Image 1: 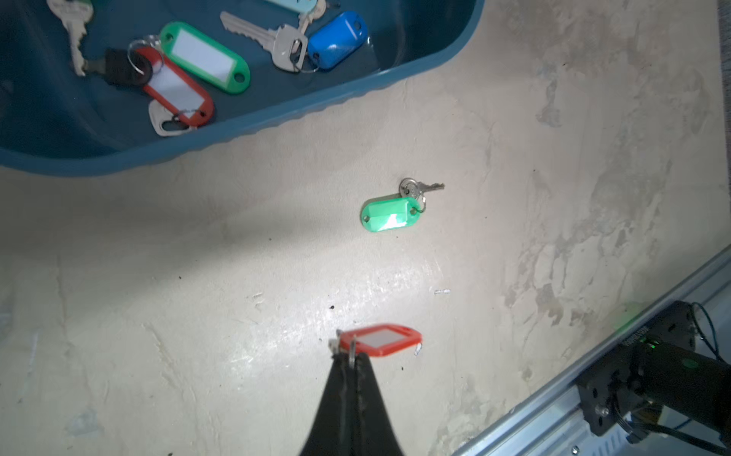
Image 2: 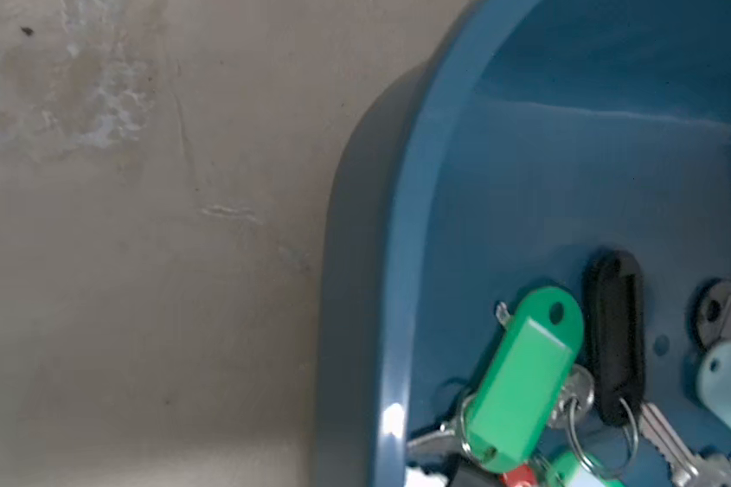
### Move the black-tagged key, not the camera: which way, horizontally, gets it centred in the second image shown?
Left.

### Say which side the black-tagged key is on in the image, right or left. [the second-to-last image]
Left.

